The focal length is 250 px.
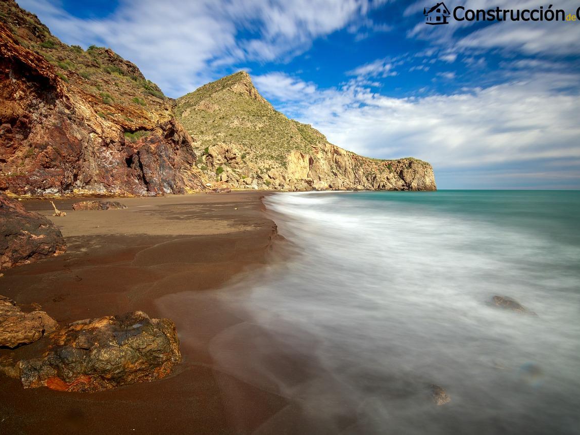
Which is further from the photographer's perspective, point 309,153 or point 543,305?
point 309,153

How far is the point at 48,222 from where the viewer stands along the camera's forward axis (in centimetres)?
464

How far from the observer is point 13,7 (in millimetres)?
18946

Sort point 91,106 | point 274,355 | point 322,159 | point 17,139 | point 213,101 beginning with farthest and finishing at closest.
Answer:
1. point 322,159
2. point 213,101
3. point 91,106
4. point 17,139
5. point 274,355

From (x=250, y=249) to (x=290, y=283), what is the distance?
1.42m

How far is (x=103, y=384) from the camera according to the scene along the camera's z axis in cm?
193

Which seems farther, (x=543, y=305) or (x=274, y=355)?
(x=543, y=305)

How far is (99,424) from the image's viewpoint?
1.67m

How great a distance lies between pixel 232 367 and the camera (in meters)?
2.40

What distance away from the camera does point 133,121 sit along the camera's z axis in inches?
853

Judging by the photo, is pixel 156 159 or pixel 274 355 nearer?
pixel 274 355

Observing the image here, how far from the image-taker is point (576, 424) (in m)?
2.44

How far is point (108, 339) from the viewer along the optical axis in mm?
2079

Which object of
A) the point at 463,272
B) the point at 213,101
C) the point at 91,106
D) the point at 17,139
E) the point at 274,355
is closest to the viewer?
the point at 274,355

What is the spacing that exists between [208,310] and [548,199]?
67877mm

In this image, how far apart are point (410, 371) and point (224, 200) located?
17600mm

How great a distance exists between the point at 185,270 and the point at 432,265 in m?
6.69

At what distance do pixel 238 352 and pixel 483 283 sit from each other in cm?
624

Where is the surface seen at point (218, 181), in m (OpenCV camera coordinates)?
(-11.66, -5.95, 41.47)

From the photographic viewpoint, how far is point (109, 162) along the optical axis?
18.7 meters

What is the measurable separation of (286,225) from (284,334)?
7507 mm

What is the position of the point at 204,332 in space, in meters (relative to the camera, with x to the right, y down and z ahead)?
(-0.96, 1.28, 2.85)

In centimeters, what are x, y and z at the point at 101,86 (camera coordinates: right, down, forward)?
(-1573, -1094, 2127)
